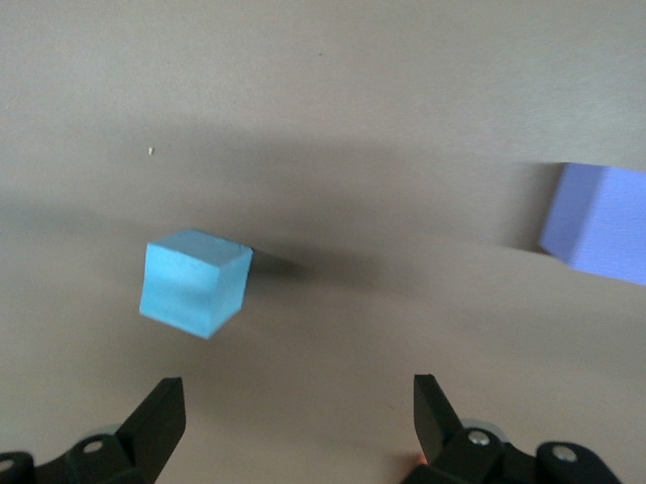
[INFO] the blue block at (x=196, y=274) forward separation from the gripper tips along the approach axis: 10.8 cm.
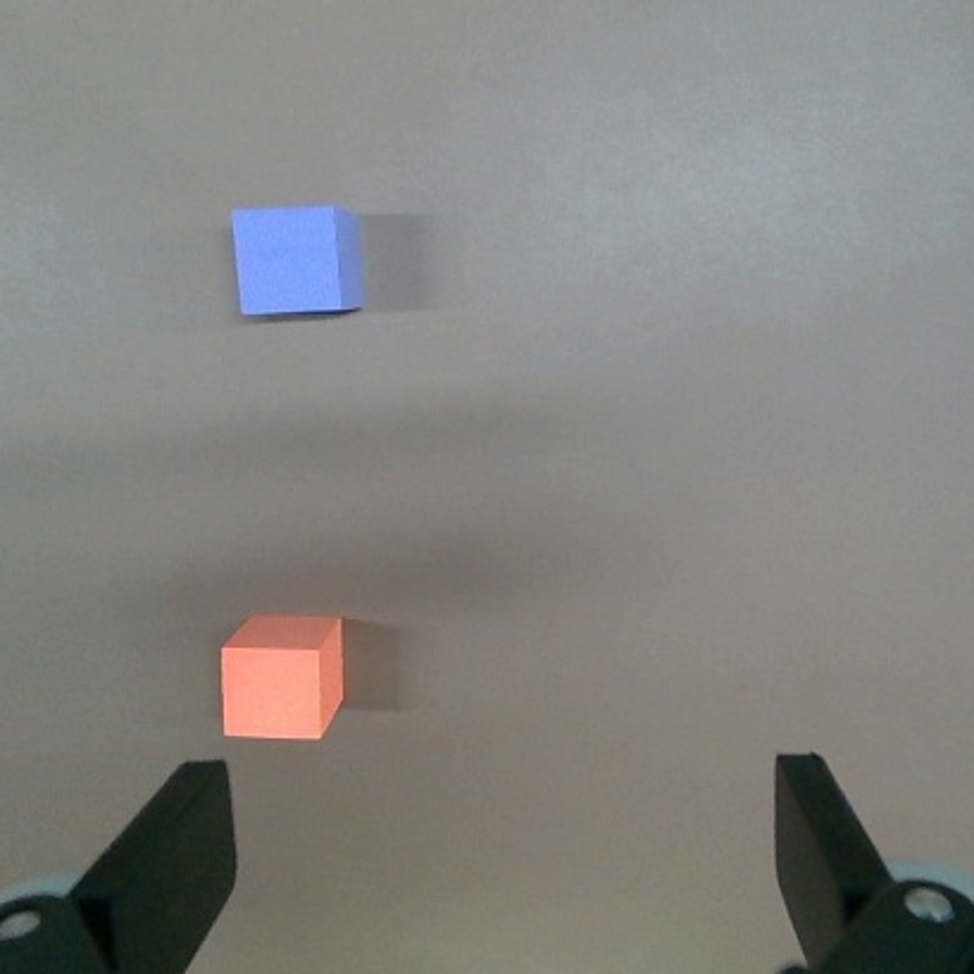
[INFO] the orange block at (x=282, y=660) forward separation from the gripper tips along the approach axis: 39.7 cm.
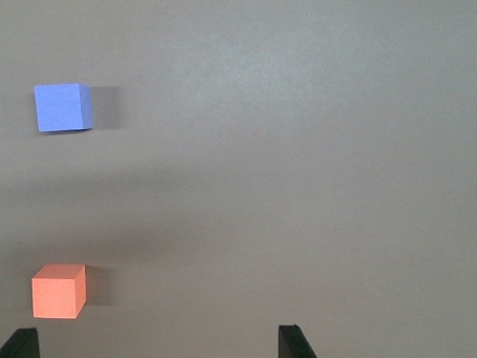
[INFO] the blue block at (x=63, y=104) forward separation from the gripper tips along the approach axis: 38.3 cm.
